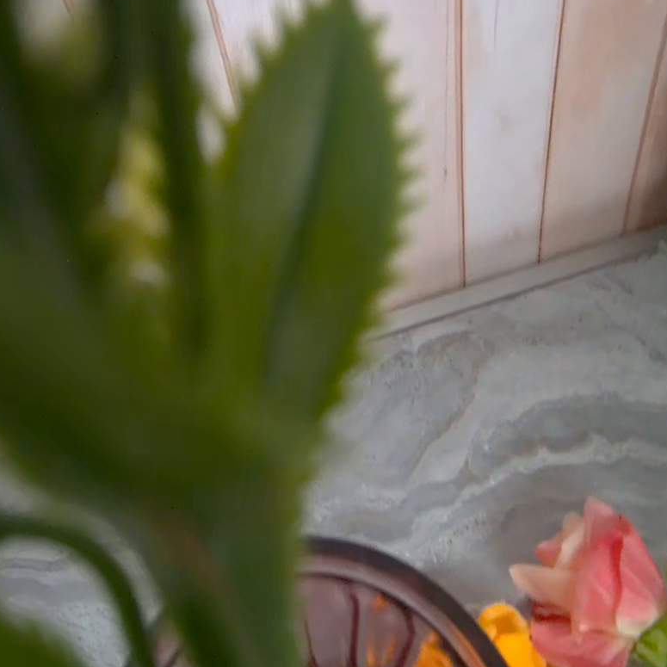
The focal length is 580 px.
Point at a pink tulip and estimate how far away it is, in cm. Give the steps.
Pixel: (596, 591)
Endpoints: (537, 649), (647, 549)
Size in pixels = √((647 - 537)² + (649 - 549)²) = 149 px
Real size ≈ 6.8 cm
Depth = focal length · real size / size in pixels = 580 · 6.8 / 149 = 26.5 cm
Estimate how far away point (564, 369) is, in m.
0.397
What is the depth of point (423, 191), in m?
0.421
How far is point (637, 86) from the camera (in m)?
0.396
